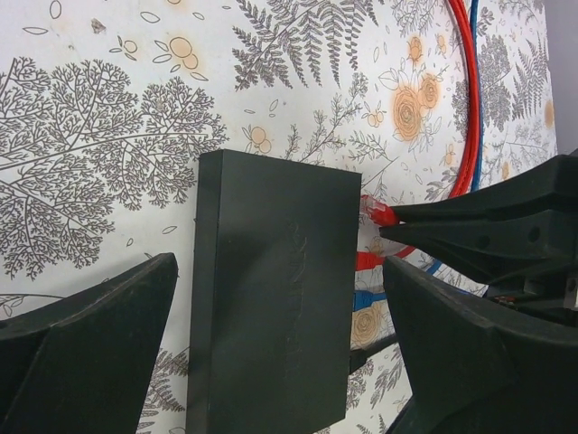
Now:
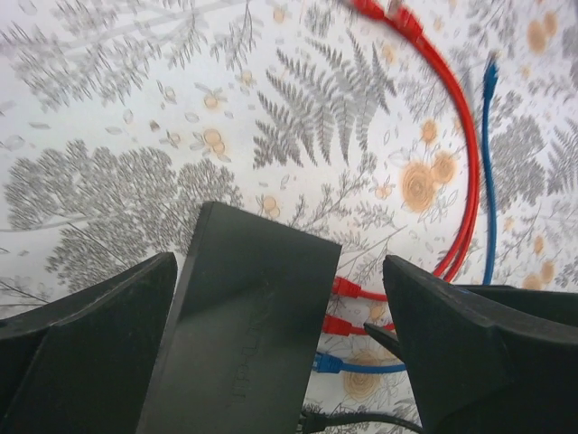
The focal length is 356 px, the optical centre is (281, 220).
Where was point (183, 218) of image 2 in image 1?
[155, 158]
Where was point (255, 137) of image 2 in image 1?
[234, 49]
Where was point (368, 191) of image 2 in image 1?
[360, 118]
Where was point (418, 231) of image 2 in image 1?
[409, 162]
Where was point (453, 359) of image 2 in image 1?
on the gripper
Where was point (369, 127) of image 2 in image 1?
[359, 41]
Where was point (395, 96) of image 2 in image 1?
[382, 3]
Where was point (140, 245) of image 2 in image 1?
[101, 199]
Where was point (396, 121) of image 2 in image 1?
[384, 35]
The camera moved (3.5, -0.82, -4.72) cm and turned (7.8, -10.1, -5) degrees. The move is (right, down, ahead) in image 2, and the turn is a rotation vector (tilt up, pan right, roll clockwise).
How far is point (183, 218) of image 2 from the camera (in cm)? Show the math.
In image 1: (155, 158)
Lens distortion: small
Corrected for the turn = (155, 158) rotated by (-7.8, 10.1, 5) degrees = (227, 201)
Shift in x = 227 - 183 = 44 px
Pixels from centre = 227 - 281 = -54 px
Depth = (focal length * move right - pixels from centre * move ahead) / shift = (356 * 3.5 - (-54) * (-4.72)) / 44 = (1246 - 254.88) / 44 = 991.12 / 44 = 22.5 cm
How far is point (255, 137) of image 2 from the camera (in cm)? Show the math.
In image 1: (234, 49)
Lens distortion: small
Corrected for the turn = (234, 49) rotated by (-7.8, 10.1, 5) degrees = (310, 105)
Shift in x = 310 - 255 = 55 px
Pixels from centre = 310 - 281 = 29 px
Depth = (focal length * move right - pixels from centre * move ahead) / shift = (356 * 3.5 - 29 * (-4.72)) / 55 = (1246 - (-136.88)) / 55 = 1382.88 / 55 = 25.1 cm
